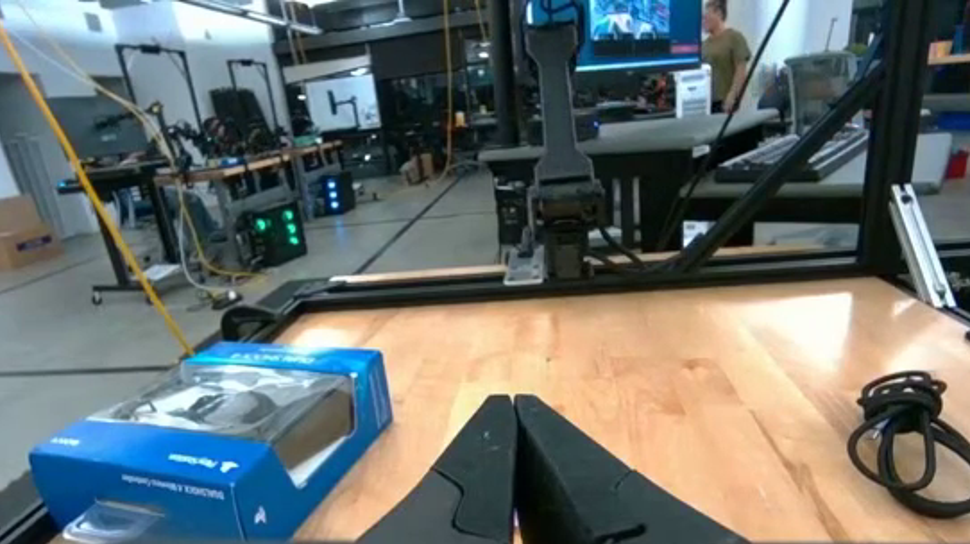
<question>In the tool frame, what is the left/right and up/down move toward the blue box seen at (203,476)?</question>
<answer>0.154 m to the left, 0.135 m down.</answer>
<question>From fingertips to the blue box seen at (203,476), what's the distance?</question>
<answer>Approx. 0.273 m.</answer>
